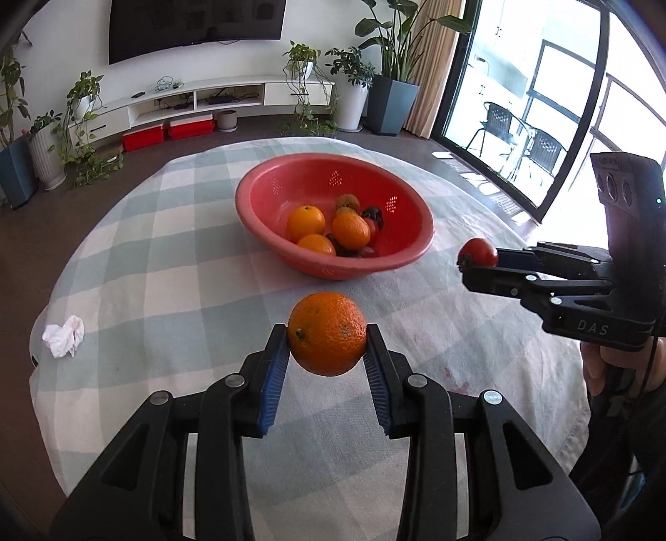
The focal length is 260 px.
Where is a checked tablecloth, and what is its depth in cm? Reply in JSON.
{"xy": [167, 258], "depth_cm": 21.9}
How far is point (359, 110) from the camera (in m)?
1.851
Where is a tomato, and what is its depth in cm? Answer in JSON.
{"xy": [480, 251], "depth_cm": 14.9}
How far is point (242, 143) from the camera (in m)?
0.425
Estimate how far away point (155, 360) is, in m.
0.152
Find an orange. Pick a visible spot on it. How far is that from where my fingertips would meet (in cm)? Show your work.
Where the fingertips would meet: at (324, 333), depth ≈ 13.1 cm
Orange: at (327, 333), depth ≈ 9.8 cm
Forward = object depth − fingertip depth = 9.8 − 13.1 = -3.3 cm
Right of the fingertips ≈ 0.1 cm
Down from the fingertips ≈ -0.9 cm
Straight-line distance = √(forward² + right² + down²) = √((-3.3)² + 0.1² + (-0.9)²) = 3.4 cm
